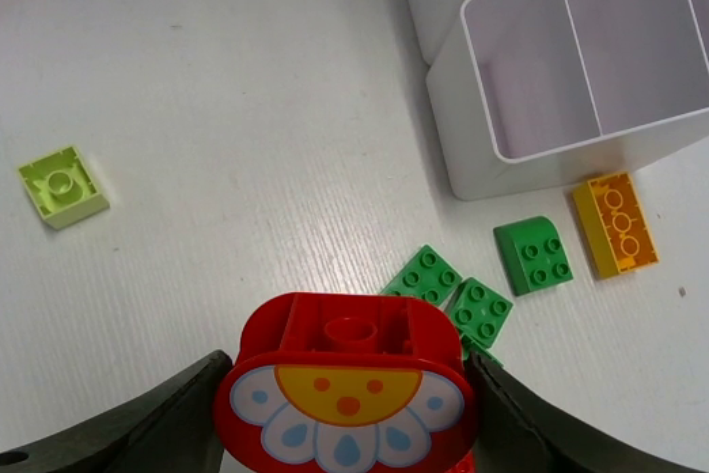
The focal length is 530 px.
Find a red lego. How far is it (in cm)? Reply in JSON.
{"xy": [347, 388], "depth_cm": 12.1}
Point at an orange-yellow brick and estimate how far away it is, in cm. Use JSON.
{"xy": [606, 200], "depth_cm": 34.2}
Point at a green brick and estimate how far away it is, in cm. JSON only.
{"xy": [65, 196], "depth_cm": 28.2}
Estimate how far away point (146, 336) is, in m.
0.297
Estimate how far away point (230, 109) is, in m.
0.325
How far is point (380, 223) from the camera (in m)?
0.333
